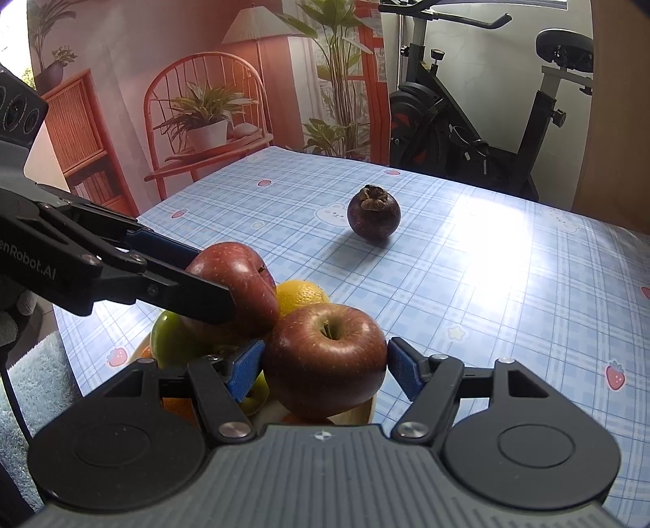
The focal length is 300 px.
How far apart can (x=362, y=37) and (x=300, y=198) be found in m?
0.889

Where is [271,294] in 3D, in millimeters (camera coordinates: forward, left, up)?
(161, 27, -14)

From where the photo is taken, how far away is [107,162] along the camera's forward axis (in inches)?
29.75

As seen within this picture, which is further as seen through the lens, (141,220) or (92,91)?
(92,91)

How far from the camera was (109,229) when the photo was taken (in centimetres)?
15.8

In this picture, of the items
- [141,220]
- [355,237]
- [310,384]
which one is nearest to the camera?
[310,384]

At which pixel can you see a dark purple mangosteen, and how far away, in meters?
(374, 215), 0.311 meters

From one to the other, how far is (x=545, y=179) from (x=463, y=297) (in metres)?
1.143

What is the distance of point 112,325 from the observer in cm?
28.5

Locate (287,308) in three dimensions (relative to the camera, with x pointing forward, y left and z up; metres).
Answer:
(0.200, 0.023, -0.027)

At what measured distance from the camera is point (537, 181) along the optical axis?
1013 millimetres

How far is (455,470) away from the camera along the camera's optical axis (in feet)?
0.138

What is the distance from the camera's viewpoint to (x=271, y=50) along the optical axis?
2.652 feet

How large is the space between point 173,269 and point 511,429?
0.129 metres

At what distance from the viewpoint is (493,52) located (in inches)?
34.46

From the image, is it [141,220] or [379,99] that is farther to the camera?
[379,99]

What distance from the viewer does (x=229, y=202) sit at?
1.573ft

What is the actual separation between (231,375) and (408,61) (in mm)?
1315
